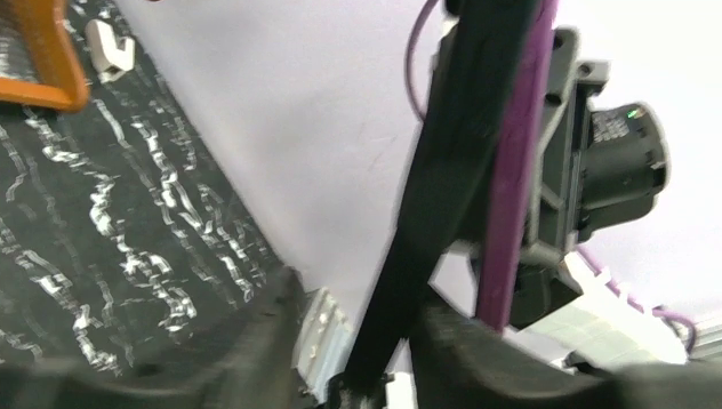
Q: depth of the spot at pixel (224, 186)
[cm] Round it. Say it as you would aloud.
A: Sixty-nine centimetres
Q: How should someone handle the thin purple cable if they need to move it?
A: Gently, without pulling or kinking it.
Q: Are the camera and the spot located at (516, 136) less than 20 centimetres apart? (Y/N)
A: Y
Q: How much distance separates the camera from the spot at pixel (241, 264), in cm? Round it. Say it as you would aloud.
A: Sixty-four centimetres
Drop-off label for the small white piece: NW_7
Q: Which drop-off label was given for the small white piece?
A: The small white piece should go to NW_7.
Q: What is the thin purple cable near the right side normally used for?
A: A cable like that normally carries power or signals between devices.
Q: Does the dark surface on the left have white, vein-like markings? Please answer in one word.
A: Yes
